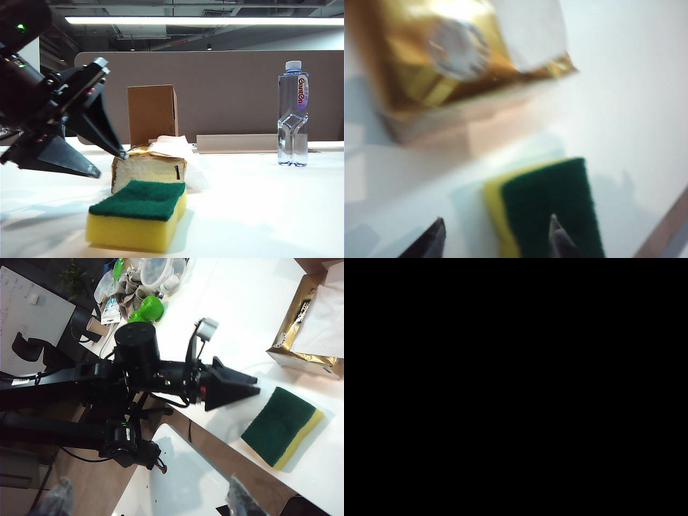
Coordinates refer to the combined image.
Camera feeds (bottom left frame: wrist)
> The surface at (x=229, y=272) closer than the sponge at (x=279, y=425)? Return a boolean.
false
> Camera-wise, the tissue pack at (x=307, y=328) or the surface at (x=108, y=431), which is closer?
It looks like the tissue pack at (x=307, y=328) is nearer.
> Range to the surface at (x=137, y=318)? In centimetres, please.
Roughly 89 cm from the viewpoint.
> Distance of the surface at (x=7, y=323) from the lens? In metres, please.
Somewhere near 3.07 m.
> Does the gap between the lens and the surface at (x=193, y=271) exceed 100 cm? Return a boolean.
false
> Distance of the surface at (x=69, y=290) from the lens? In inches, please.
It's about 63 in away.
